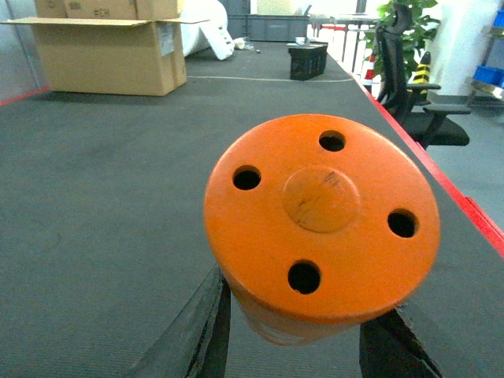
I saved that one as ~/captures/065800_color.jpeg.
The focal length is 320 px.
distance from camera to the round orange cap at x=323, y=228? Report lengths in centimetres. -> About 6.2cm
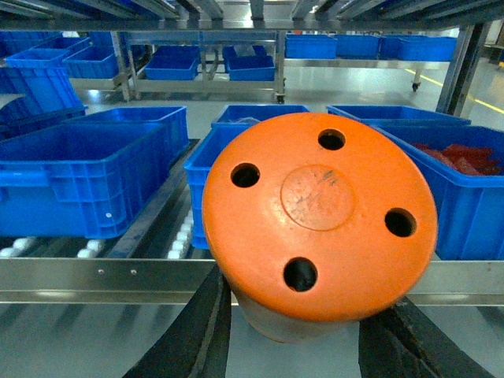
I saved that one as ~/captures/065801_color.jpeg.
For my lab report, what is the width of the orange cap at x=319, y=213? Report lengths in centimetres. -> About 5.0cm
